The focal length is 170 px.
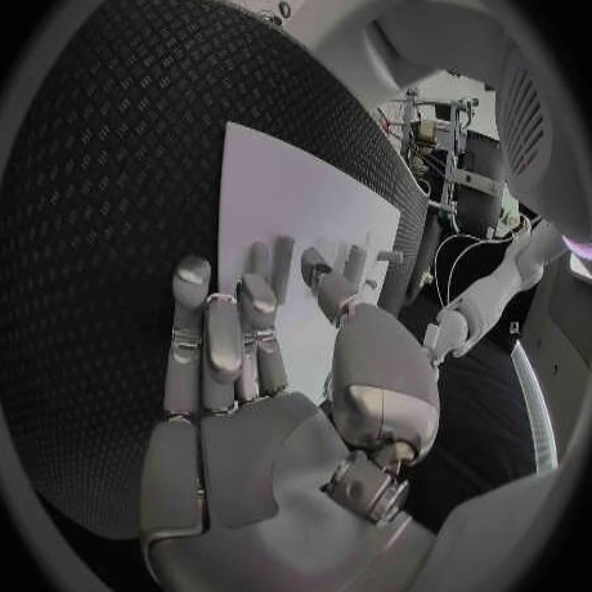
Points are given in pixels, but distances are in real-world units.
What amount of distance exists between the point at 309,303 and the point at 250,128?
16.4 cm

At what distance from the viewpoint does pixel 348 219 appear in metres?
0.21

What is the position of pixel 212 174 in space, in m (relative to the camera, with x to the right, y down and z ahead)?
(-0.058, -0.068, 0.100)

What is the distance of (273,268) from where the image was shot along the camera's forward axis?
0.501 feet

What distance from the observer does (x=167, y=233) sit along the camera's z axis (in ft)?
0.31

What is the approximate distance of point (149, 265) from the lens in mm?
91

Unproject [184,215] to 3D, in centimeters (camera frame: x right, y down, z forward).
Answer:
(-7.6, -4.4, 9.7)

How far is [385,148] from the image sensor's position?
0.23 metres

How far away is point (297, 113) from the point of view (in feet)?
0.39

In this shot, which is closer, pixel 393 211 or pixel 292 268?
pixel 292 268

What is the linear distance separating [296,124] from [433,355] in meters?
0.50

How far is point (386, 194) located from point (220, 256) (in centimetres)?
30.2

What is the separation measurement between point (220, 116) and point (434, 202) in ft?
4.52

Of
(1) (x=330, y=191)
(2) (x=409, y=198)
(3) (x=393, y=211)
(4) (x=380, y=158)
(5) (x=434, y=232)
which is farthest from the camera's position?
(5) (x=434, y=232)

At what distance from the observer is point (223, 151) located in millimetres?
98

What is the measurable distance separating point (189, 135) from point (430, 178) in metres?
1.57

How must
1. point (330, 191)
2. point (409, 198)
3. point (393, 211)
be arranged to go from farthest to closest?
point (409, 198), point (393, 211), point (330, 191)

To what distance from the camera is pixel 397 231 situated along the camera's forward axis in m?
0.36

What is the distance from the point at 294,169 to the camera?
136 millimetres

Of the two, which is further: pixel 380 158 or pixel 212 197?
pixel 380 158

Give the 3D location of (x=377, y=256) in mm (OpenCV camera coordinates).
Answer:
(155, -59, 302)

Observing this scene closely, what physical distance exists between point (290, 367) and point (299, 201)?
172 millimetres

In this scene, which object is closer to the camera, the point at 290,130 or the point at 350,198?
the point at 290,130
